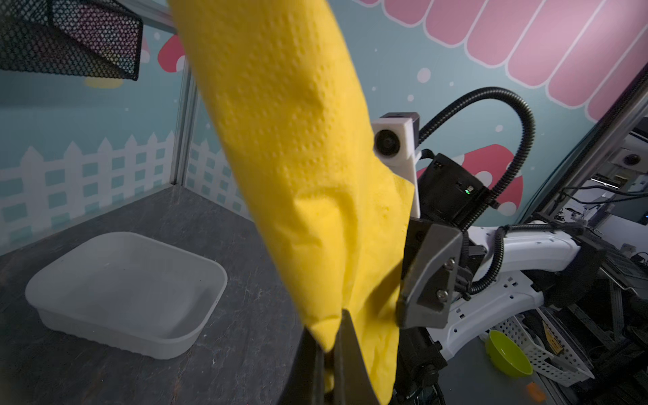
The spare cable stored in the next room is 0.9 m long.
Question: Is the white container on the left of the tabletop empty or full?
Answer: Empty

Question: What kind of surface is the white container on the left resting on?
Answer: A dark grey tabletop

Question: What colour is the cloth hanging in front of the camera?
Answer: Yellow

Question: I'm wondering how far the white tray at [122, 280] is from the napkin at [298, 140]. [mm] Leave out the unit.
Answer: 558

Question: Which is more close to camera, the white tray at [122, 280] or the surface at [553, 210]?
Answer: white tray at [122, 280]

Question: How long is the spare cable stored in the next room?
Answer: 0.9 m

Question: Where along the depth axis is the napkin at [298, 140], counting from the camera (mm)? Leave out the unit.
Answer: 52

